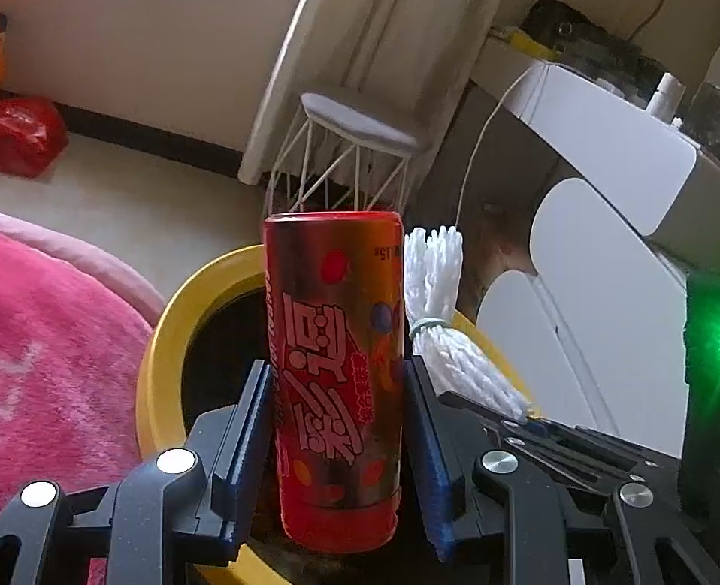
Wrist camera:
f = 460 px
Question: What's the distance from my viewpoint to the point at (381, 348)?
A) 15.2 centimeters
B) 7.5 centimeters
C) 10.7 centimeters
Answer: C) 10.7 centimeters

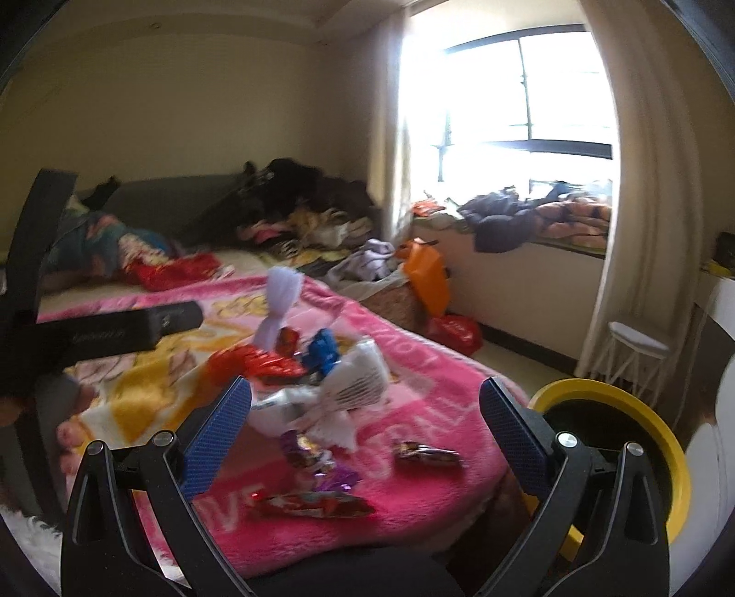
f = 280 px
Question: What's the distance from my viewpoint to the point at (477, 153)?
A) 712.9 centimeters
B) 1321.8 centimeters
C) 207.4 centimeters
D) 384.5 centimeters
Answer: C) 207.4 centimeters

